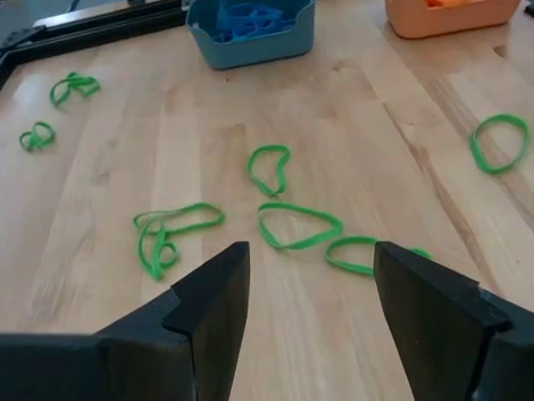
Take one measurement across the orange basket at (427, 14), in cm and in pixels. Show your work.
Real size: about 13.6 cm
Edge pixels: (388, 15), (511, 15)
Size in pixels = 511 - 388 = 123 px
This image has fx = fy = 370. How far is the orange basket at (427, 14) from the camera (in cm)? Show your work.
Distance from the camera = focal length * real size / size in pixels = 370 * 13.6 / 123 = 40.9 cm
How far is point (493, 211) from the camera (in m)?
0.267
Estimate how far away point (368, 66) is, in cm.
41.4
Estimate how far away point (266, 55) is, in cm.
44.2
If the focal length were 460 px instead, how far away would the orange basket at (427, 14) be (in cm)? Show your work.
Distance from the camera = focal length * real size / size in pixels = 460 * 13.6 / 123 = 50.9 cm
